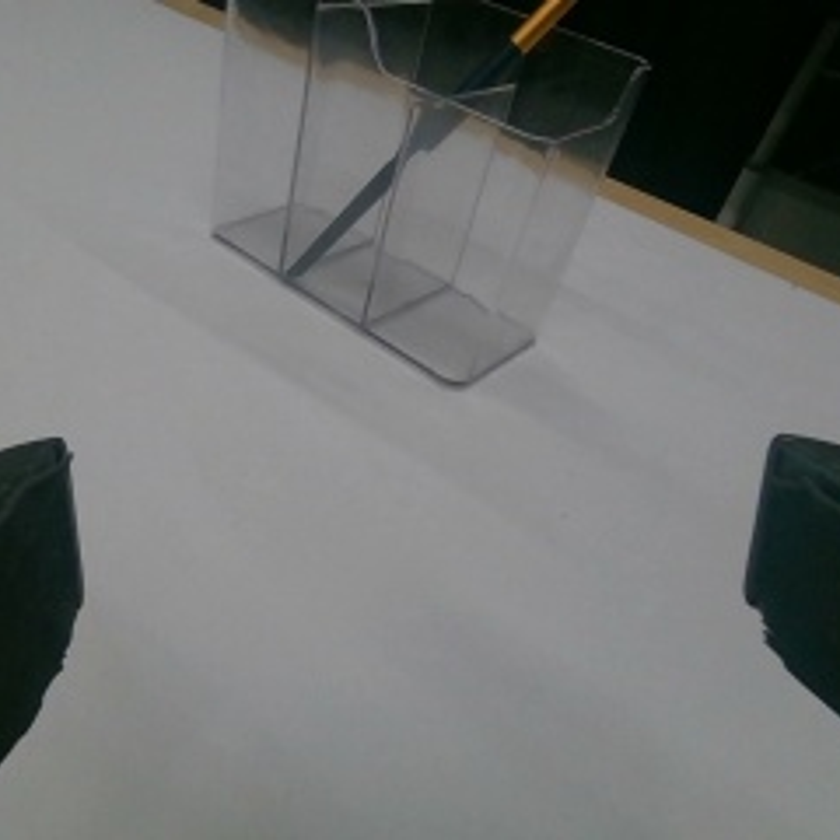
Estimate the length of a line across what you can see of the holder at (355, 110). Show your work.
Actual span ≈ 13.4 cm
Edge pixels: (221, 99), (578, 233)
Span in pixels = √((578 − 221)² + (233 − 99)²) = 381 px
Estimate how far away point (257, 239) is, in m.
0.29
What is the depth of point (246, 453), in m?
0.21
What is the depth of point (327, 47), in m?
0.23
